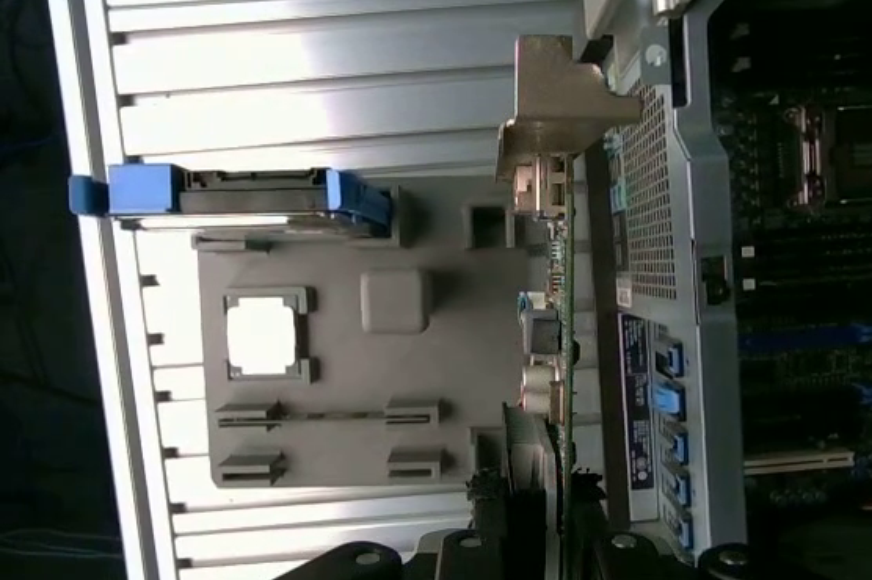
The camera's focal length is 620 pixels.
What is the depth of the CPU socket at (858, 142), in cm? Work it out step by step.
Real size ≈ 6.7 cm
Edges: (855, 101), (865, 205)
Size in the image = sqrt((865 - 855)^2 + (205 - 101)^2) = 104 px
Depth = focal length * real size / size in the image = 620 * 6.7 / 104 = 39.9 cm
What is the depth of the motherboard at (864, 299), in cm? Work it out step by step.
Real size ≈ 30.5 cm
Edges: (856, 9), (870, 479)
Size in the image = sqrt((870 - 856)^2 + (479 - 9)^2) = 470 px
Depth = focal length * real size / size in the image = 620 * 30.5 / 470 = 40.2 cm
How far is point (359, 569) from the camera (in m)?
0.095
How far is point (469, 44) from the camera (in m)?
0.405
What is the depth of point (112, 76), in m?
0.405
